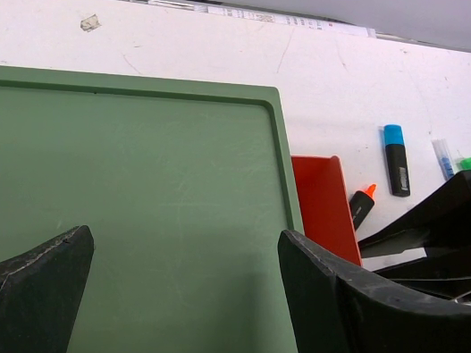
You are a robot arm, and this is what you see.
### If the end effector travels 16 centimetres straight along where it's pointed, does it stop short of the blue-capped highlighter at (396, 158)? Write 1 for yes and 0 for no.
1

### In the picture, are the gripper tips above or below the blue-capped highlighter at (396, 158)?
In the picture, the gripper tips are below the blue-capped highlighter at (396, 158).

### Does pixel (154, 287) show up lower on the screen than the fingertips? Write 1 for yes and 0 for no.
1.

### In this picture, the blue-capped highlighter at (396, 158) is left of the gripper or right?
Right, judging by the image.

